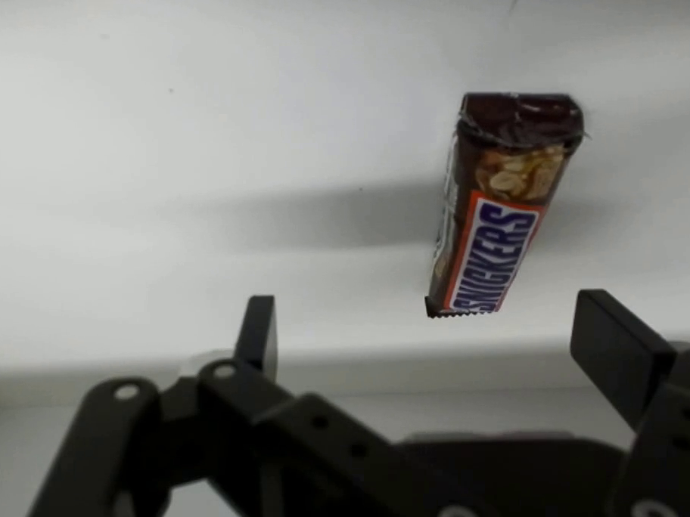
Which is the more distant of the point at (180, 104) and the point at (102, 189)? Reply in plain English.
Given the point at (180, 104) and the point at (102, 189), the farther one from the lens is the point at (102, 189).

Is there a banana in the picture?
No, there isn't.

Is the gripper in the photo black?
Yes, it's black.

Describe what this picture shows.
A Snickers bar in a brown wrapper is on a plain white surface, with the black fingers of a gripper at the bottom of the view.

